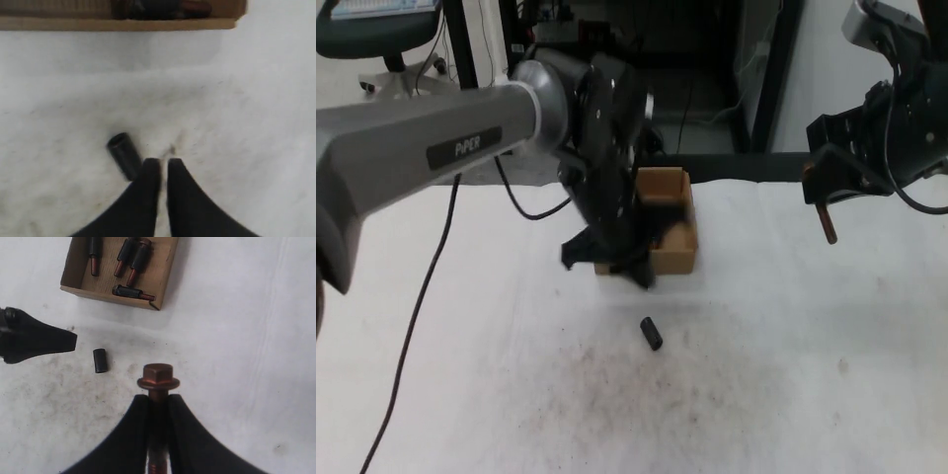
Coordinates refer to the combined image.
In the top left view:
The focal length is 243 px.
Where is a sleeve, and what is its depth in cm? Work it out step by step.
Pixel: (124, 155)
Endpoints: (116, 162), (136, 151)
Size in the image = sqrt((136 - 116)^2 + (162 - 151)^2) = 23 px
Actual size: about 1.8 cm
Distance from the camera = focal length * actual size / size in the image = 243 * 1.8 / 23 = 19.0 cm
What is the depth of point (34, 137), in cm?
17.0
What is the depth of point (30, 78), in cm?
16.3
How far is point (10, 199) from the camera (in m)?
0.170
